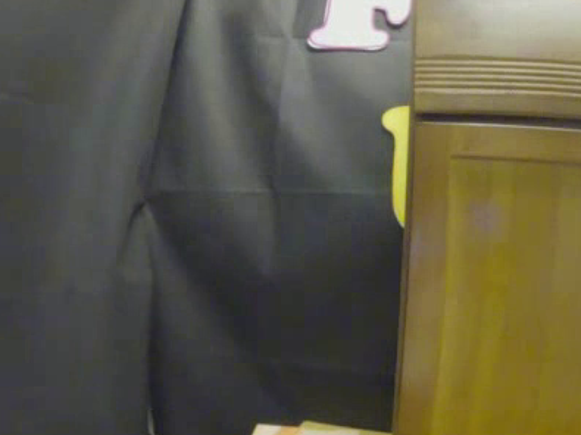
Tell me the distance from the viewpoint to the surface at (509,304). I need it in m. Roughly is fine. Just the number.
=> 0.42
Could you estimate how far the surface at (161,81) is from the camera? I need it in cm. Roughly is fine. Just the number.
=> 110
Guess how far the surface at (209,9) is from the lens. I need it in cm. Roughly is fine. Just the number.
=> 118
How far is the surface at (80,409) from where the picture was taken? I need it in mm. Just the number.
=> 840
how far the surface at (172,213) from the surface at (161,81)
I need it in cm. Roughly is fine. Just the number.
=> 37
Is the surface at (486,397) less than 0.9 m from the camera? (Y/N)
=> Y
